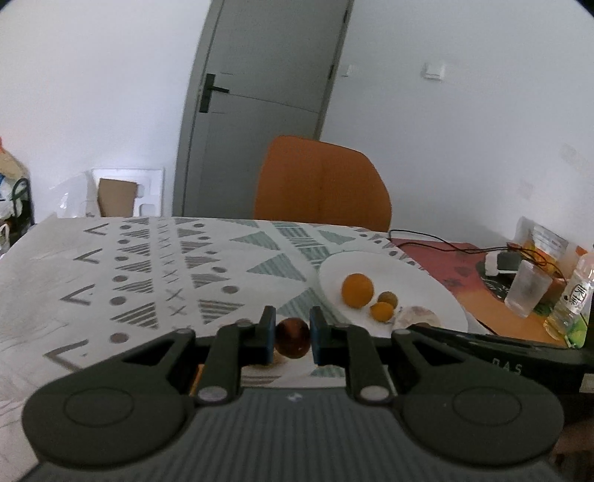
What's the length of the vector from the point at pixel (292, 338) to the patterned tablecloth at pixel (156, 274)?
About 0.237 m, straight-line.
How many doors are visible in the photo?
One.
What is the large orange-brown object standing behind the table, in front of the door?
A chair.
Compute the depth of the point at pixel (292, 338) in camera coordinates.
I'd estimate 0.126 m.
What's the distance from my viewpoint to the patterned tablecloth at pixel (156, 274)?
About 0.298 m.
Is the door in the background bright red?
No, the door is grey.
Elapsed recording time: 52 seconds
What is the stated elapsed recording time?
52 seconds.
